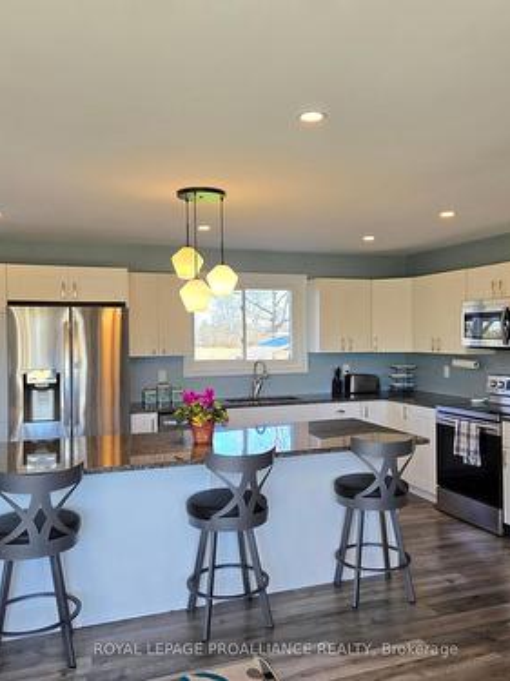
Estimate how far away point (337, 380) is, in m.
6.492
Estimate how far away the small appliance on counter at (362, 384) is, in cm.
642.2
